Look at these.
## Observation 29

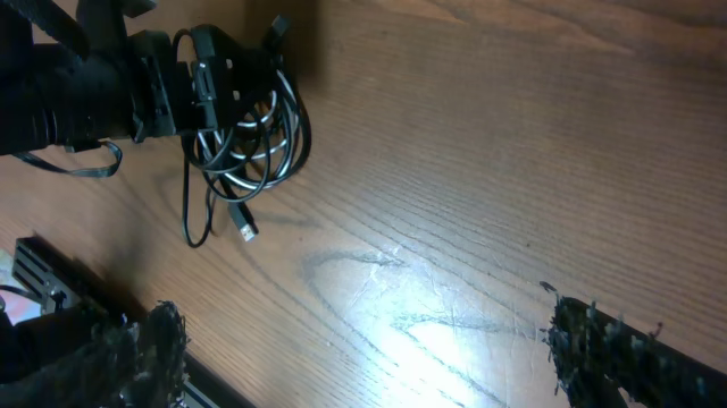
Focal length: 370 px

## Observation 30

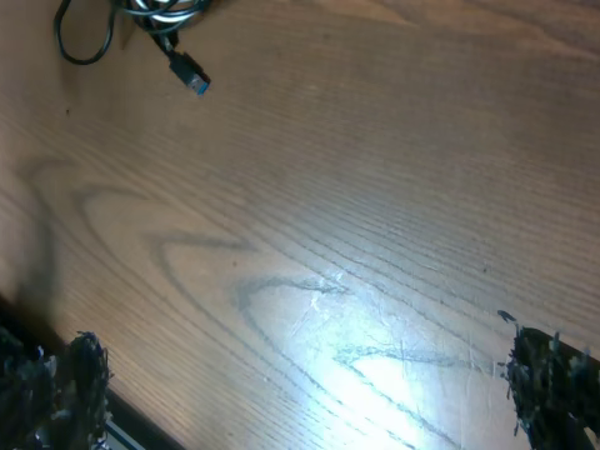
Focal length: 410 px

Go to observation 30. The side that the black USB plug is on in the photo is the left.
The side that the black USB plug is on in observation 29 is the left.
